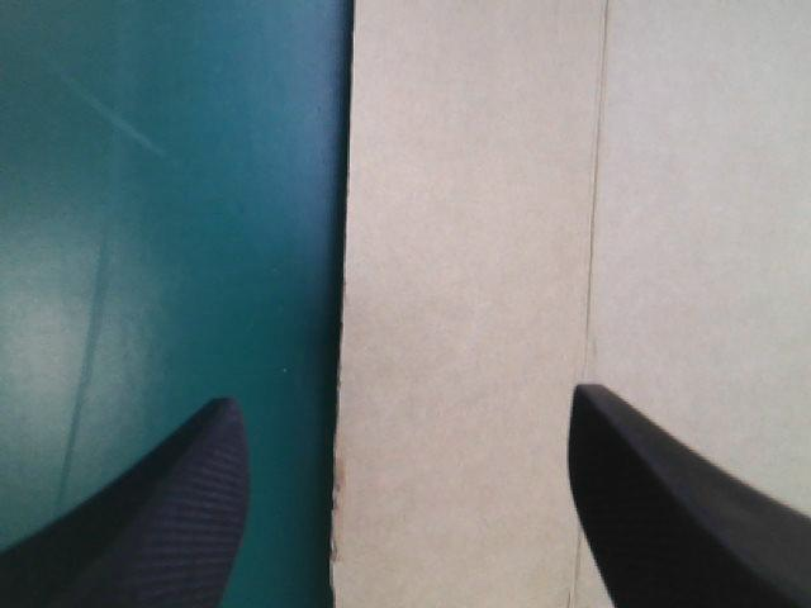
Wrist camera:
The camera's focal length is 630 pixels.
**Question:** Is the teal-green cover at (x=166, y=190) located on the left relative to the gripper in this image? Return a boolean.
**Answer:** true

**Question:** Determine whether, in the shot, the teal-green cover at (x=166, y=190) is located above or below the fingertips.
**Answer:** above

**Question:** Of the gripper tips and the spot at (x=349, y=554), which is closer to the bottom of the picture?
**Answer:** the spot at (x=349, y=554)

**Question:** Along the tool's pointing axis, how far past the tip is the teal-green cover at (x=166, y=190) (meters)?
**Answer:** approximately 0.121 m

